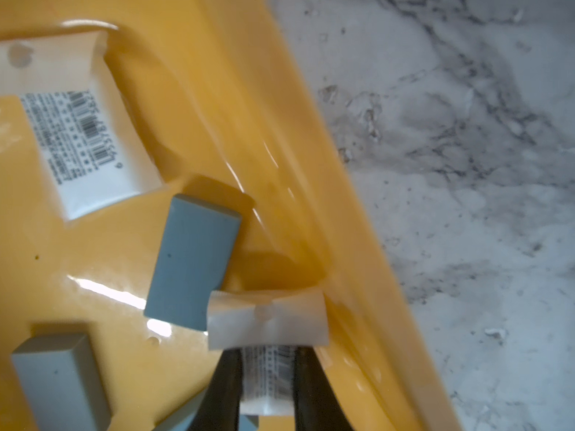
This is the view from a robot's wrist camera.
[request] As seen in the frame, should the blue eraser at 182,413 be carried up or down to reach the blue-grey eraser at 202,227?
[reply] up
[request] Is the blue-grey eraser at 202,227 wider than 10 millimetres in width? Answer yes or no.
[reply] yes
